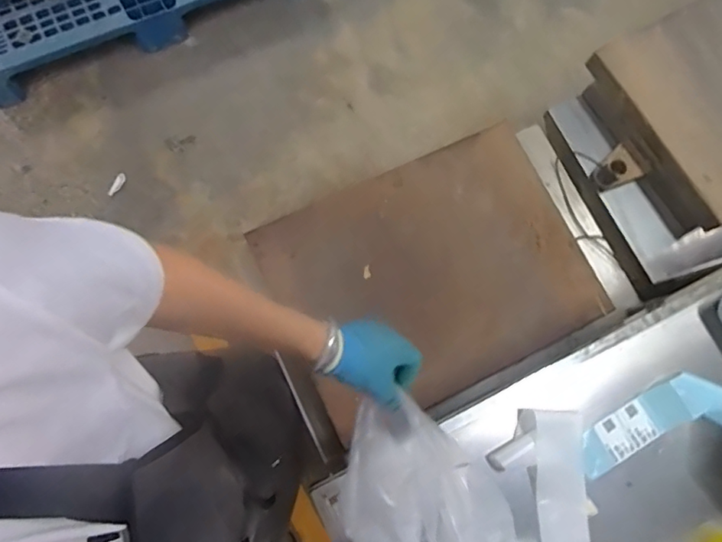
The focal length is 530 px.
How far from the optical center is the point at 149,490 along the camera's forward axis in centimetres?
27.8

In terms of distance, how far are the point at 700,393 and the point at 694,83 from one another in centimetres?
72.1

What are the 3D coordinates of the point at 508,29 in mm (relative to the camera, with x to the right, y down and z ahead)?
(496, -813, 1790)

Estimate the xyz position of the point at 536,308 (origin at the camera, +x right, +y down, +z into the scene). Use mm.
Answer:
(335, 72, 1014)

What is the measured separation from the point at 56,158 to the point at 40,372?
1578 millimetres

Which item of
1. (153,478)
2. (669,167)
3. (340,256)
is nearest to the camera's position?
(153,478)

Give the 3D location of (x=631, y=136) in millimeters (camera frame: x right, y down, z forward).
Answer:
(597, -296, 1172)

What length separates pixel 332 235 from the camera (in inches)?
40.42

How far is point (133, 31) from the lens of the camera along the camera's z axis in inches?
62.67

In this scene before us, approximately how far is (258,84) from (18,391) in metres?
1.635

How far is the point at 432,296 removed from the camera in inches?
40.42

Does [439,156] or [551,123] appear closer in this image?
[439,156]

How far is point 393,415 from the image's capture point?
0.581 metres

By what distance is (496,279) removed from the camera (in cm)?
103.8

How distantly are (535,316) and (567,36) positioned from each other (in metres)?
1.212

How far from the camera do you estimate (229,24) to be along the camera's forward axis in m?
1.775

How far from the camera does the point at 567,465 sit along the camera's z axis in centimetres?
75.8

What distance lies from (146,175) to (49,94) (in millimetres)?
411

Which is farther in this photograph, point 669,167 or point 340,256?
point 669,167

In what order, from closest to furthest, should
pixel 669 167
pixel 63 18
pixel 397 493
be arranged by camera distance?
pixel 397 493 → pixel 669 167 → pixel 63 18

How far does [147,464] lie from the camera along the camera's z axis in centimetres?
28.0

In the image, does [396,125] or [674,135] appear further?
[396,125]

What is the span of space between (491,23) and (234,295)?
164.1cm
